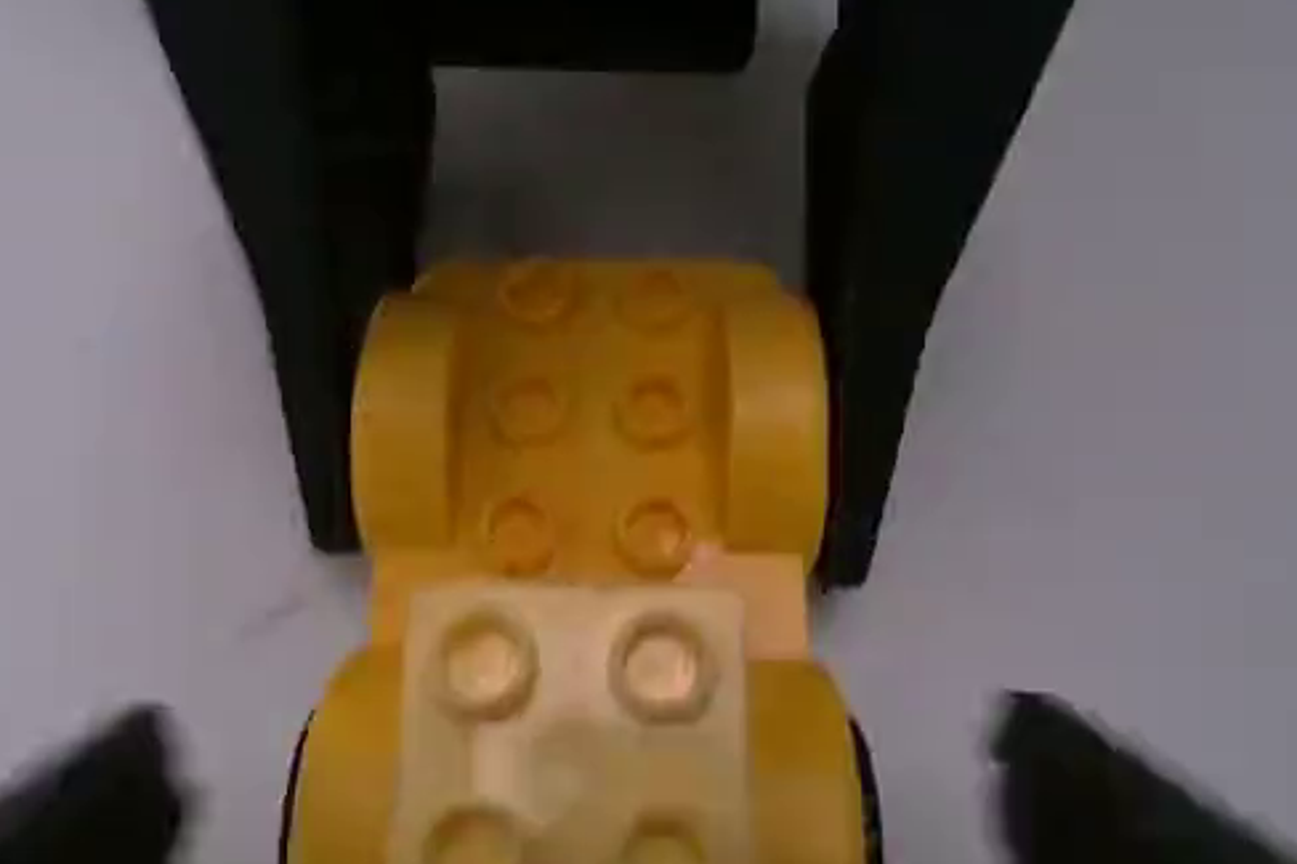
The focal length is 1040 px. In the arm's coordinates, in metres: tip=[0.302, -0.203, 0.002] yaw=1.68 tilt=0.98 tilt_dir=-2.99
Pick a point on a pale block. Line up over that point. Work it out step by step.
Pale block: at (578, 753)
Spot straight below the gripper: (594, 763)
Gap right in the picture ≈ -0.001 m
Gap up in the picture ≈ 0.000 m
Picture right, in the arm's axes = (cos(yaw), sin(yaw)) = (cos(1.68), sin(1.68)) = (-0.109, 0.994)
Picture up, in the arm's axes = (-sin(yaw), cos(yaw)) = (-0.994, -0.109)
Move = gap right · picture right + gap up · picture up = -0.001 · (-0.109, 0.994) + 0.000 · (-0.994, -0.109) = (0.000, -0.001) m
Goal = tip + move = (0.302, -0.203) + (0.000, -0.001) = (0.302, -0.204) m
Distance to move = √(0.000² + (-0.001)²) = 0.001 m
Lined up to begin with (within 0.02 m)? 0.001 < 0.02, so yes
